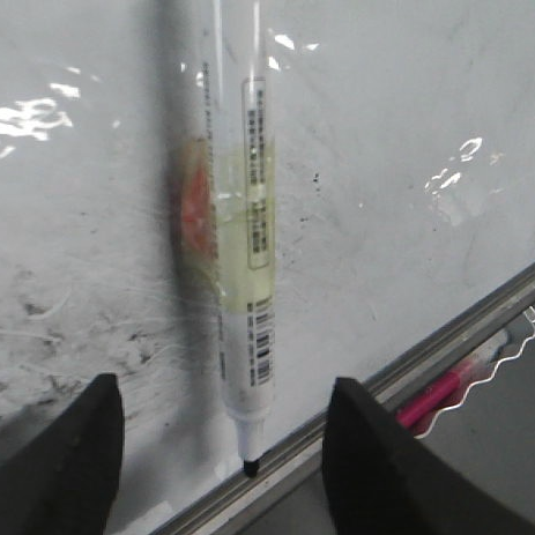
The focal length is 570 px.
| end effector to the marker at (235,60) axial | 4.2 centimetres. |
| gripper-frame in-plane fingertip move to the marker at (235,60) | Right 0.2 centimetres; up 6.7 centimetres. |
